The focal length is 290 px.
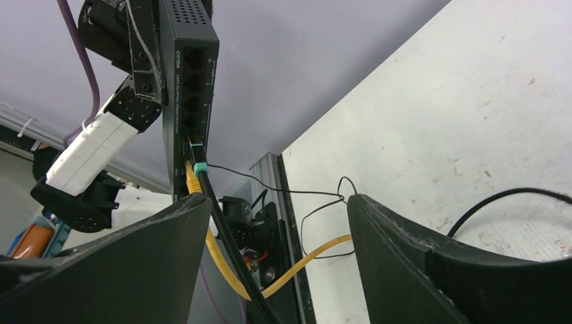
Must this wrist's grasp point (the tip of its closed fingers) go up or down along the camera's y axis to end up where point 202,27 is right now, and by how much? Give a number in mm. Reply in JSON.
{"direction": "up", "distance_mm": 99}

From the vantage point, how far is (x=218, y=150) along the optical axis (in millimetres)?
853

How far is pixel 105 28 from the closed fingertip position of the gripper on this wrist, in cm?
32.7

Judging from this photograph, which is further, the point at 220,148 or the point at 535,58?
the point at 220,148

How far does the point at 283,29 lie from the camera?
0.654 metres

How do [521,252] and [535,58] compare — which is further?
[535,58]

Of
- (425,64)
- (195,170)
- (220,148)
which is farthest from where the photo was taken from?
(220,148)

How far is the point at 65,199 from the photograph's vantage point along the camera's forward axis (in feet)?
1.507

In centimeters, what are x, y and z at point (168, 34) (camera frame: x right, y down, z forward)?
(-7.3, -8.0, 18.3)

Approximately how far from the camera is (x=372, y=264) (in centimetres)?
11.7

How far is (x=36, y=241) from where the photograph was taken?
2150mm

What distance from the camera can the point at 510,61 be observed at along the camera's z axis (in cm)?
46.3

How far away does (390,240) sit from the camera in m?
0.098

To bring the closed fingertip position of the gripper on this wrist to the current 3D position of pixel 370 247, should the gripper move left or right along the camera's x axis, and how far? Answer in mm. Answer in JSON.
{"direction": "right", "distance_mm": 39}

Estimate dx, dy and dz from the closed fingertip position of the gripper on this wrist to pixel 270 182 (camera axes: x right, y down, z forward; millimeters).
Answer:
(-32, 38, 641)

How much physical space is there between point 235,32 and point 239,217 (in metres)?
0.399

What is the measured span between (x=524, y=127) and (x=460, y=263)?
0.456 metres

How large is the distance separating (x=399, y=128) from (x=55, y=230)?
275.4 cm

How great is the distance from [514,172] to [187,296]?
43.7cm

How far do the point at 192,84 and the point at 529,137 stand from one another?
1.451 feet

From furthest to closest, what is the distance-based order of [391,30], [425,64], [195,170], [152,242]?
[391,30], [425,64], [195,170], [152,242]

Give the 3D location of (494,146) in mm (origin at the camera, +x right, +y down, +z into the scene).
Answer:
(305, -21, 419)

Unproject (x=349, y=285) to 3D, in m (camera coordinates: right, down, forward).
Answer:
(0.108, 0.205, 0.482)

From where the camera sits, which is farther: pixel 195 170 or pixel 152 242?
pixel 195 170

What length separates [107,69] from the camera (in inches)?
25.36

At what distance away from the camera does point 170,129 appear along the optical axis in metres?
0.223
